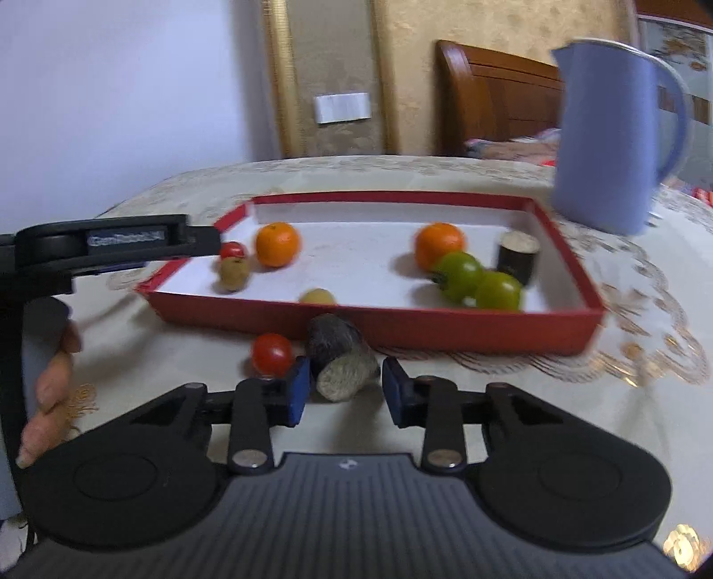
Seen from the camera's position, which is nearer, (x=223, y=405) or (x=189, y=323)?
(x=223, y=405)

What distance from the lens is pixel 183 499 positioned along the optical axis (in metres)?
0.042

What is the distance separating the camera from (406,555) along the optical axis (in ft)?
0.114

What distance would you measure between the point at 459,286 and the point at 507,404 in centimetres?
13.9

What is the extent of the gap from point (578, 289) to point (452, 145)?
3.666 feet

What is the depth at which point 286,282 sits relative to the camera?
0.273 m

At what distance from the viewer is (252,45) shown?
0.819 meters

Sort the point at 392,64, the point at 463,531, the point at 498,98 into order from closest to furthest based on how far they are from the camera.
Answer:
the point at 463,531 < the point at 392,64 < the point at 498,98

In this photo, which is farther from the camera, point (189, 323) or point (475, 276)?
point (189, 323)

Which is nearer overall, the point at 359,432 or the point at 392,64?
the point at 359,432

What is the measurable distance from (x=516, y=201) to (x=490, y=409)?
0.936ft

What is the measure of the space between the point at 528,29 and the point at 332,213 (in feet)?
5.448

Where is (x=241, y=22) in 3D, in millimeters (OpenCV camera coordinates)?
(-335, -819, 764)

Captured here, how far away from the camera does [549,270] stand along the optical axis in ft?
0.780

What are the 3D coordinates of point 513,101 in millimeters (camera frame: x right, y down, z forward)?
(699, -772, 1127)

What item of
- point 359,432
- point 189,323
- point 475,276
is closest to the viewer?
point 359,432

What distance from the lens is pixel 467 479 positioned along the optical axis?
0.172 ft

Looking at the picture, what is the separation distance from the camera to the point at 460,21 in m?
0.979

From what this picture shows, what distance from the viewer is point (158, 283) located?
242mm

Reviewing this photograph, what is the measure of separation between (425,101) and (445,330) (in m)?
1.186

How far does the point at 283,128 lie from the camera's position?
2.969 feet

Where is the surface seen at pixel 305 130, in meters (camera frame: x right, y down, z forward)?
(-0.132, -0.475, 0.947)

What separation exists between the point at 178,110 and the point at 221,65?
0.194 m
